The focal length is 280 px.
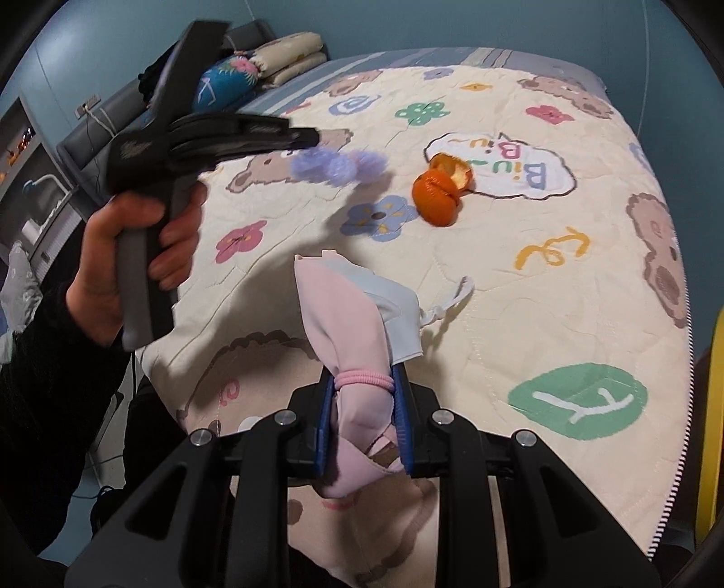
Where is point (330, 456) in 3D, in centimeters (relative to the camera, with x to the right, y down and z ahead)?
(-1.1, 5.5, 8.2)

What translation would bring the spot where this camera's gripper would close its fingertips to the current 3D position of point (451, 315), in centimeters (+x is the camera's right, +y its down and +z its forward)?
(6.1, -2.1, 6.1)

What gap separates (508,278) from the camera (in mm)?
193

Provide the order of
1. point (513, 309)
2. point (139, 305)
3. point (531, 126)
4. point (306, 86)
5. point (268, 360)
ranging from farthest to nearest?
point (306, 86)
point (531, 126)
point (268, 360)
point (513, 309)
point (139, 305)

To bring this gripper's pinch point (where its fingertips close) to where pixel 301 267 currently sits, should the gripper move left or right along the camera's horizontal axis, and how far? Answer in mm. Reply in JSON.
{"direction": "left", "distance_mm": 33}

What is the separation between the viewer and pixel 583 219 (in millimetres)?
198

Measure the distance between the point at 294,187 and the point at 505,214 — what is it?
280mm

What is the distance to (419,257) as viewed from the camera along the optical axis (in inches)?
9.13

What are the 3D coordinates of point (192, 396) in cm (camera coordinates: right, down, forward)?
(-15.2, 9.1, 20.1)

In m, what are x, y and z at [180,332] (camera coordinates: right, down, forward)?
(-0.199, 0.043, 0.252)

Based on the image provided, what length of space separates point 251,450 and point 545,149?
0.408 m

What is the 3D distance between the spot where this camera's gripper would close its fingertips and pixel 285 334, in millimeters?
108

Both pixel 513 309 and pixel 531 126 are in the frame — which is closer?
pixel 513 309

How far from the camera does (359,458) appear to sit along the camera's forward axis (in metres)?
0.081

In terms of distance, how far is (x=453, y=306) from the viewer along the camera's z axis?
194mm

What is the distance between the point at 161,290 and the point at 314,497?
6.33 inches

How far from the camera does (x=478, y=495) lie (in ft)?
0.151

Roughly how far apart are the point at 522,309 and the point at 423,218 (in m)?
0.134

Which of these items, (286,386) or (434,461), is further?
(286,386)

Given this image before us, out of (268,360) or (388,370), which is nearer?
(388,370)

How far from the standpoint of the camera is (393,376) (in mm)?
105

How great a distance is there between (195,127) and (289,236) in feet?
0.644

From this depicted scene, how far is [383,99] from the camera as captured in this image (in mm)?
480

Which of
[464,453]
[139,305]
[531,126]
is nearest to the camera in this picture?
[464,453]

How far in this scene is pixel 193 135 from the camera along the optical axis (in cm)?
10.7

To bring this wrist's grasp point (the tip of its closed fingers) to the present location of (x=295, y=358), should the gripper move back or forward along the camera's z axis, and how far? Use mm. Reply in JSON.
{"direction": "forward", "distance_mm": 70}

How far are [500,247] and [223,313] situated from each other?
10.39 inches
